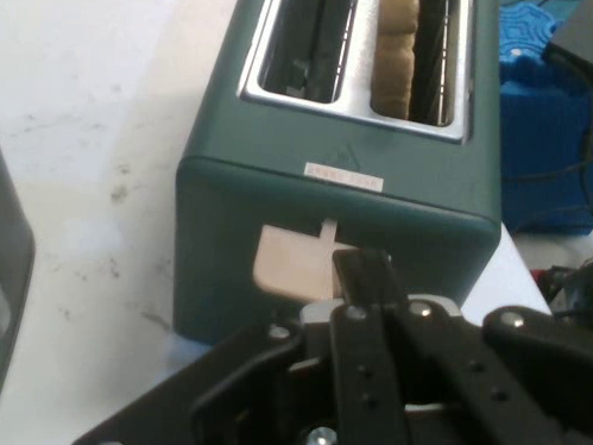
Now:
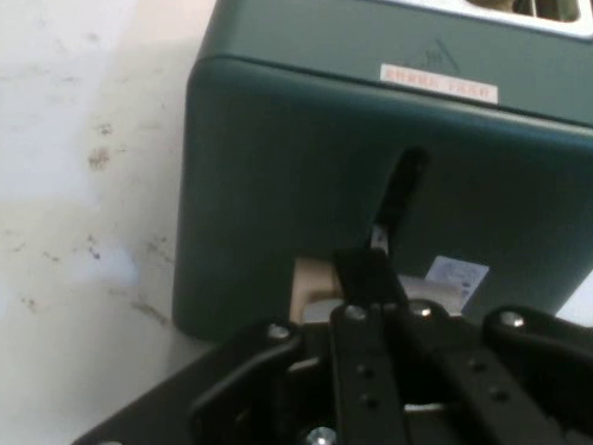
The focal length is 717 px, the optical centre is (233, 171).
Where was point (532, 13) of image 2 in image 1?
[433, 109]
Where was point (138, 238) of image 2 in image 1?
[149, 260]
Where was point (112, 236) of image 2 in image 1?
[129, 258]
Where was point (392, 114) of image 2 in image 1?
[311, 199]
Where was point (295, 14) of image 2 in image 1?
[250, 124]
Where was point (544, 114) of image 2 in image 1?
[414, 200]
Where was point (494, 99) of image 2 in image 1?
[380, 188]
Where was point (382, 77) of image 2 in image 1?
[305, 173]
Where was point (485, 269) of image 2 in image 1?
hidden
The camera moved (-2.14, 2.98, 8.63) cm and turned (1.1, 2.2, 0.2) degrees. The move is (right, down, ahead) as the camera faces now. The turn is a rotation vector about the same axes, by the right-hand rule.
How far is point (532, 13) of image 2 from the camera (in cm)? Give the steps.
In image 1: (433, 109)
Lens distortion: small
With the camera's turn undone = (433, 109) rotated by (-1.1, -2.2, -0.2) degrees = (403, 123)
Parallax in x = 403 − 532 = -129 px
Pixels from centre = 403 − 233 = 170 px
Depth = (focal length × move right − pixels from centre × move ahead) / parallax = (717 × (-2.14) − 170 × 8.63) / (-129) = (-1534.38 − 1467.1) / (-129) = -3001.48 / (-129) = 23.3 cm
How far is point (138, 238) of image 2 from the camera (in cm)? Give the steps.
In image 1: (149, 260)
Lens distortion: small
With the camera's turn undone = (149, 260) rotated by (-1.1, -2.2, -0.2) degrees = (121, 275)
Parallax in y = 275 − 238 = 37 px
Pixels from centre = 275 − 171 = 104 px
Depth = (focal length × move down − pixels from centre × move ahead) / parallax = (717 × 2.98 − 104 × 8.63) / 37 = (2136.66 − 897.52) / 37 = 1239.14 / 37 = 33.5 cm
